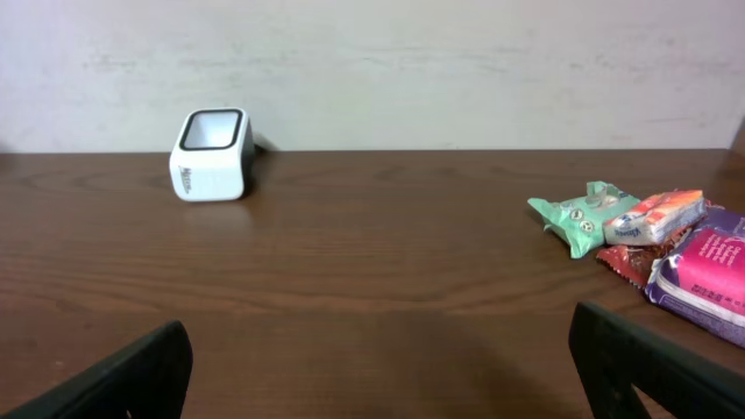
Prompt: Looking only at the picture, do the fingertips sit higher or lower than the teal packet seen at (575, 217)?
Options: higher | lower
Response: lower

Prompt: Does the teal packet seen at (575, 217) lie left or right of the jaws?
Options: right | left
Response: right

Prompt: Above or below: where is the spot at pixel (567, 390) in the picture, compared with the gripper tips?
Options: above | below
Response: below

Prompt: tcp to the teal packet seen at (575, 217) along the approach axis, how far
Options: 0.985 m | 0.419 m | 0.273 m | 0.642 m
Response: 0.273 m

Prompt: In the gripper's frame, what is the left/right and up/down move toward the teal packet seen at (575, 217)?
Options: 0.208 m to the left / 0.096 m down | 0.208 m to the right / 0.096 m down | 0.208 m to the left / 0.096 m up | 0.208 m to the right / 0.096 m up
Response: 0.208 m to the right / 0.096 m down

